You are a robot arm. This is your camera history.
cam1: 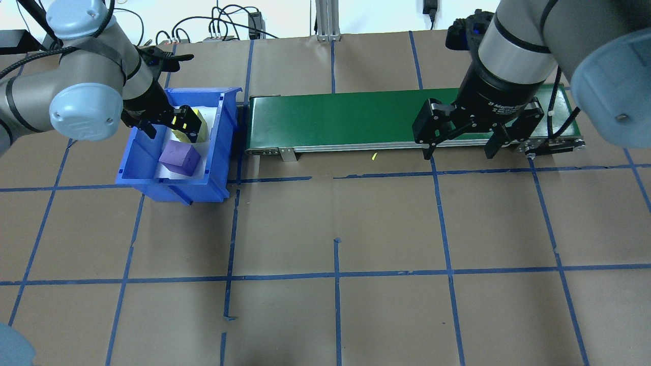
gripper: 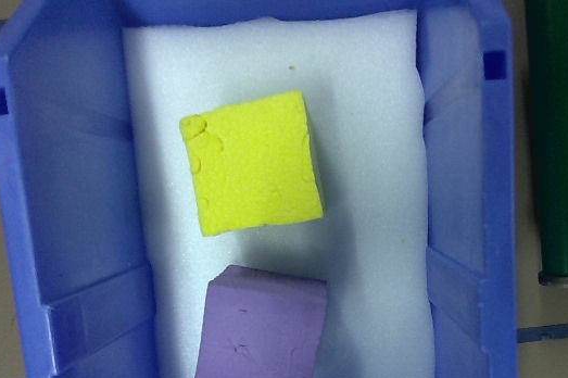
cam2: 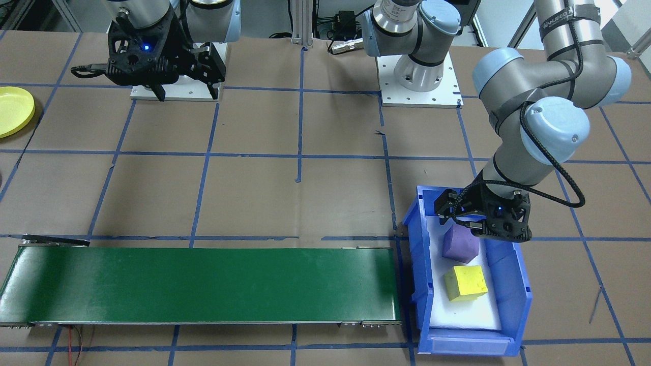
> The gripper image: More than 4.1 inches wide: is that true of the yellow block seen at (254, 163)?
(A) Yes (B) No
B
